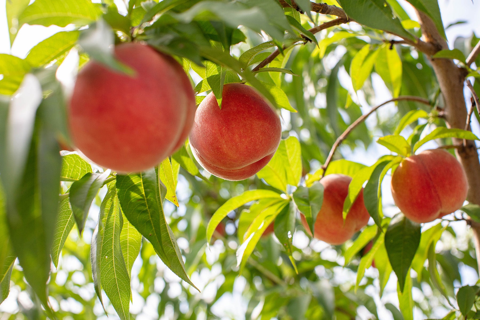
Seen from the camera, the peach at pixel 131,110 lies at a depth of 30 cm.
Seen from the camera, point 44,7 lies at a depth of 34 cm.
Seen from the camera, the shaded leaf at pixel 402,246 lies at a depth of 55 cm.
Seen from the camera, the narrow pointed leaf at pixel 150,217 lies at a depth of 39 cm.
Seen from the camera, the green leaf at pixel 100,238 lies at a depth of 39 cm.
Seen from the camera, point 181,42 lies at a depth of 32 cm.
